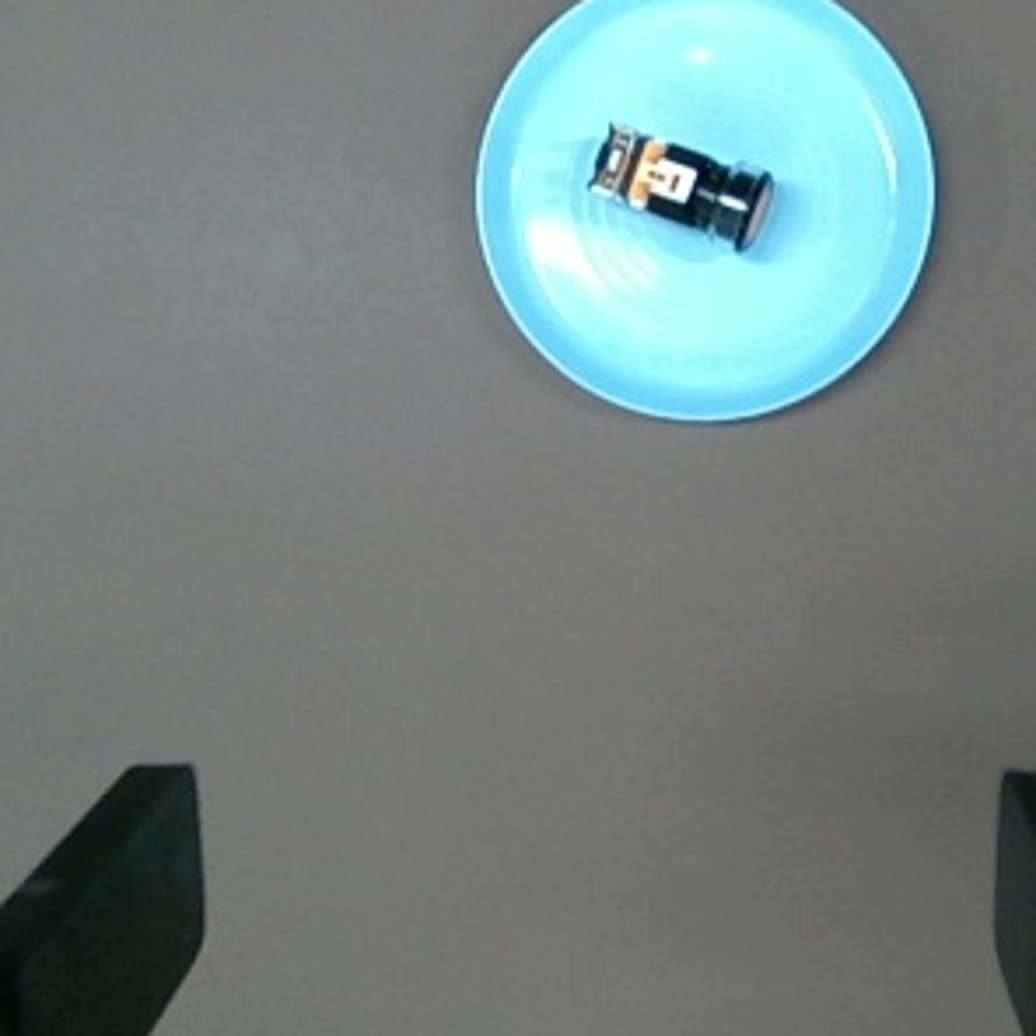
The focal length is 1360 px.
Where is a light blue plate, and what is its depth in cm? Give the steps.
Pixel: (736, 64)
Edge pixels: (477, 192), (932, 192)
Span in pixels = 932 - 477 = 455 px
Actual span ≈ 18.7 cm
Depth = focal length · actual span / span in pixels = 1360 · 18.7 / 455 = 55.9 cm
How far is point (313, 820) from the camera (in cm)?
57.0
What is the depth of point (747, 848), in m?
0.56
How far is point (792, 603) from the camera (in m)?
0.56
